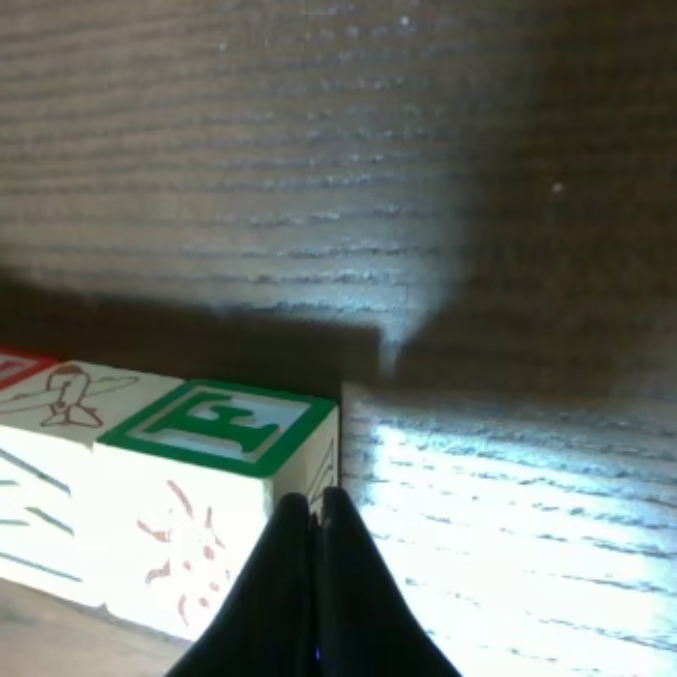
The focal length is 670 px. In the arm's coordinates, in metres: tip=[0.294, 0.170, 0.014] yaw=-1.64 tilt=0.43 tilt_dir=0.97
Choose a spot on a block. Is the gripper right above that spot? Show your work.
Block: pixel (230, 446)
Where the gripper would land: (353, 471)
Error right in the picture: about -0.013 m
Error up in the picture: about 0.012 m
Picture right, in the arm's axes = (cos(yaw), sin(yaw)) = (cos(-1.64), sin(-1.64)) = (-0.069, -0.998)
Picture up, in the arm's axes = (-sin(yaw), cos(yaw)) = (0.998, -0.069)
Move = error right * picture right + error up * picture up = -0.013 * (-0.069, -0.998) + 0.012 * (0.998, -0.069) = (0.013, 0.012) m
New position = tip + move = (0.294, 0.170) + (0.013, 0.012) = (0.307, 0.182) m
Length of the move = sqrt(0.013^2 + 0.012^2) = 0.018 m
Lined up (within 0.02 m)? 0.018 < 0.02, so yes
